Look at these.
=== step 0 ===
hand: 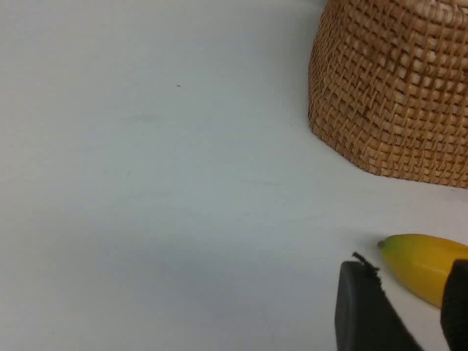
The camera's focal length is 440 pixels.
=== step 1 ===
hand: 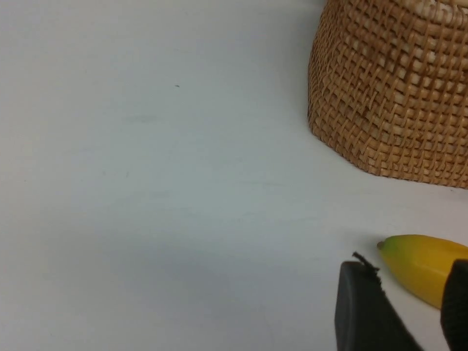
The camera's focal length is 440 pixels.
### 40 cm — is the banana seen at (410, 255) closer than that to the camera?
yes

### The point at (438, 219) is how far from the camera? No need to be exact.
Looks like 28 cm.

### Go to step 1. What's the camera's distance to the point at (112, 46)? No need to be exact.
It's 37 cm away.

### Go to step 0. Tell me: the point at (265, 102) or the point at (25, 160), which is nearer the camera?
The point at (25, 160) is closer.

